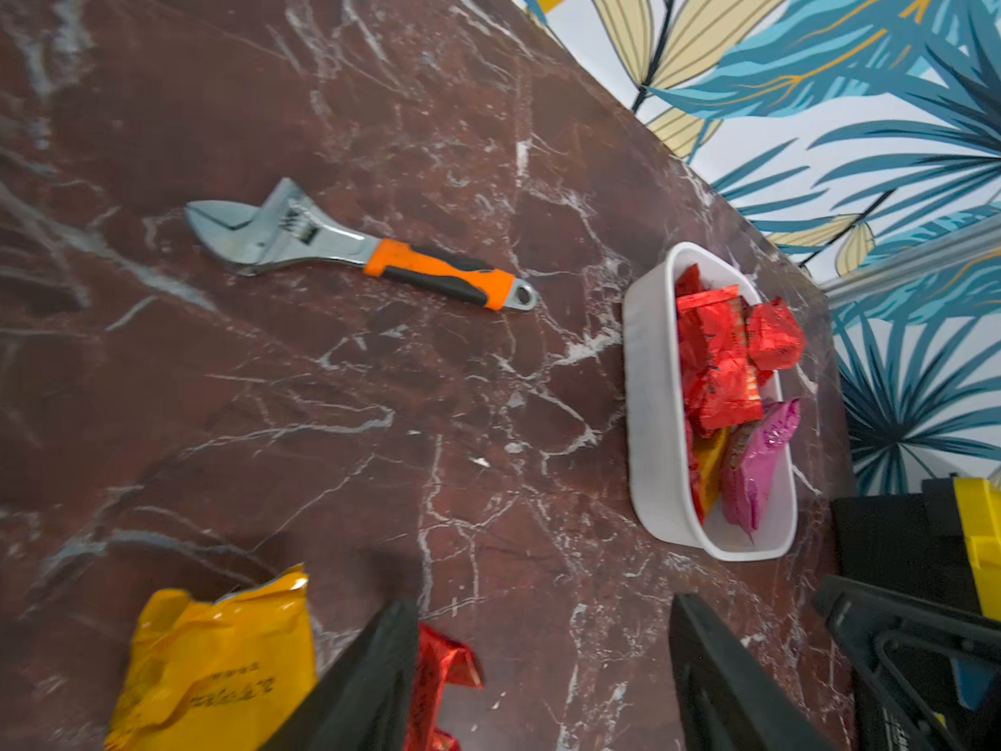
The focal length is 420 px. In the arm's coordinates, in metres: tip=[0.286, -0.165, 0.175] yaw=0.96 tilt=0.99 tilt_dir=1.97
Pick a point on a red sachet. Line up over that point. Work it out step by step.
Red sachet: at (775, 335)
Spot straight below the gripper: (342, 561)
Offset right in the picture ≈ 0.291 m
Offset up in the picture ≈ 0.158 m
Picture right, in the arm's axes = (cos(yaw), sin(yaw)) = (cos(0.96), sin(0.96)) = (0.574, 0.819)
Picture up, in the arm's axes = (-sin(yaw), cos(yaw)) = (-0.819, 0.574)
Move = offset right * picture right + offset up * picture up = 0.291 * (0.574, 0.819) + 0.158 * (-0.819, 0.574) = (0.038, 0.329) m
Target = tip + move = (0.286, -0.165) + (0.038, 0.329) = (0.324, 0.164) m
Distance to move = sqrt(0.038^2 + 0.329^2) = 0.331 m
Lined up before moving (within 0.02 m)? 0.331 >= 0.02, so no
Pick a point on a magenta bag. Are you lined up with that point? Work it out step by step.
Magenta bag: at (758, 442)
Spot straight below the gripper: (342, 561)
Offset right in the picture ≈ 0.299 m
Offset up in the picture ≈ 0.079 m
Picture right, in the arm's axes = (cos(yaw), sin(yaw)) = (cos(0.96), sin(0.96)) = (0.574, 0.819)
Picture up, in the arm's axes = (-sin(yaw), cos(yaw)) = (-0.819, 0.574)
Move = offset right * picture right + offset up * picture up = 0.299 * (0.574, 0.819) + 0.079 * (-0.819, 0.574) = (0.107, 0.290) m
Target = tip + move = (0.286, -0.165) + (0.107, 0.290) = (0.393, 0.125) m
Distance to move = sqrt(0.107^2 + 0.290^2) = 0.309 m
Lined up (within 0.02 m)? 0.309 >= 0.02, so no
